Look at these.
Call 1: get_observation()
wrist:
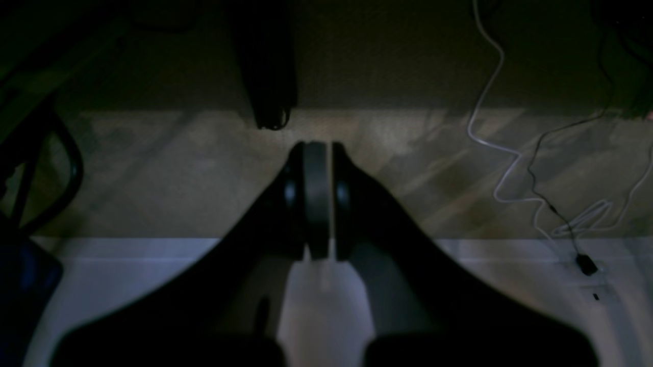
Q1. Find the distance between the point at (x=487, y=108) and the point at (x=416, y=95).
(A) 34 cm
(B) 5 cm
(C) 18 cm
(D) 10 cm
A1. C

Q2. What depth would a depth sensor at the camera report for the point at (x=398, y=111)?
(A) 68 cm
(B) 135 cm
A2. A

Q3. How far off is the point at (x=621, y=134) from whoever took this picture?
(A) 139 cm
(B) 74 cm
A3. B

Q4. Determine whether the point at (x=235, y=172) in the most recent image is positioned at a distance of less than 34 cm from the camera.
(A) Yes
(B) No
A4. B

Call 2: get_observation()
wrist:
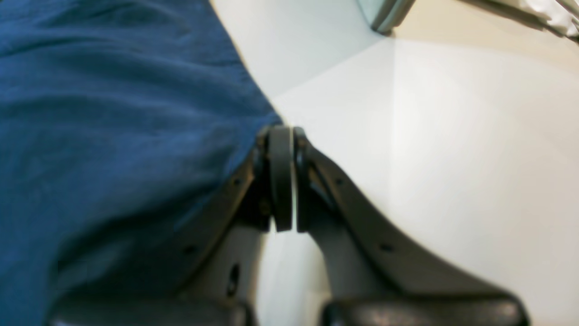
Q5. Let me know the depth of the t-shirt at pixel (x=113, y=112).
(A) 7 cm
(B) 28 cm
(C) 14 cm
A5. C

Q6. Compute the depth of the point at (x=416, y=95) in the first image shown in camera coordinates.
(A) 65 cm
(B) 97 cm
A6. A

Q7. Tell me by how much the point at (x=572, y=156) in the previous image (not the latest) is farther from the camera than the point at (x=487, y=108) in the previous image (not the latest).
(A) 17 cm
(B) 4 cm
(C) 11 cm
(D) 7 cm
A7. C

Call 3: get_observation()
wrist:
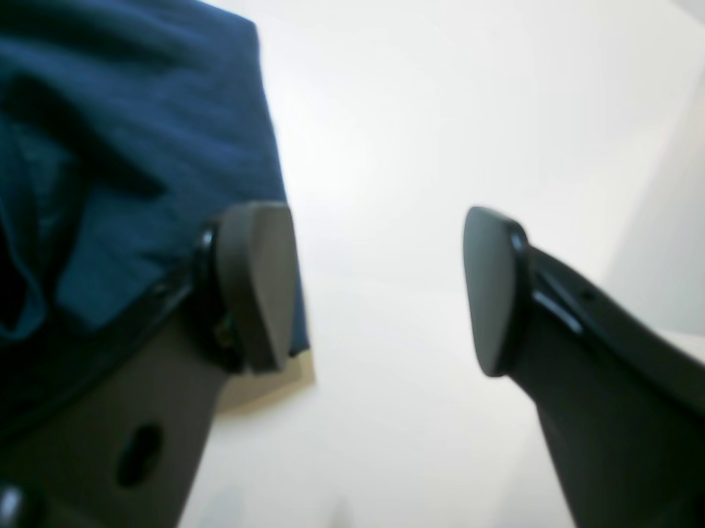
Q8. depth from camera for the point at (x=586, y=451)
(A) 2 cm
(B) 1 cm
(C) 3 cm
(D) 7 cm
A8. D

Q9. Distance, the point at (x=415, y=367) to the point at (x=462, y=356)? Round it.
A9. 3 cm

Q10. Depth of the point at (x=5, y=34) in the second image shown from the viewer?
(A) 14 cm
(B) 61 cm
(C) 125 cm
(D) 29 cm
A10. A

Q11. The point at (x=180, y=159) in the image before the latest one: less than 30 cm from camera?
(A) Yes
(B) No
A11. A

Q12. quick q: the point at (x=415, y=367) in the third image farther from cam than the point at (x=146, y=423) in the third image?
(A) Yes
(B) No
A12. A

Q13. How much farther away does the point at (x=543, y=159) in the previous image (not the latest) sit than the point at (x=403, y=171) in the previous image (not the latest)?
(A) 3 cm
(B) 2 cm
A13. A

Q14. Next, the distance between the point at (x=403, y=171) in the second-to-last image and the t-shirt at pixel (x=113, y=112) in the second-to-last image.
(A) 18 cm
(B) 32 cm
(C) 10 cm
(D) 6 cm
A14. A

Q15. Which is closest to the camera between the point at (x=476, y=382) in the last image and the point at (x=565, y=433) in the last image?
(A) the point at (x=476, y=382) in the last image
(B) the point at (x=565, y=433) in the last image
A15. B

